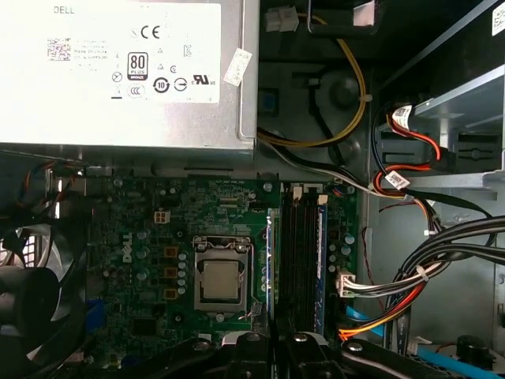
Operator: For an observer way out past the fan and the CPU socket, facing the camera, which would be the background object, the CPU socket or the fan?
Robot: The fan
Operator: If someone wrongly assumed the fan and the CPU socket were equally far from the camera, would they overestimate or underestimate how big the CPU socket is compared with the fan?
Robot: Underestimate
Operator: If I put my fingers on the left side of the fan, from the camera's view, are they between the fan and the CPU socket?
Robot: No
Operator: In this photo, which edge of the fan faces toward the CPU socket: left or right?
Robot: Right
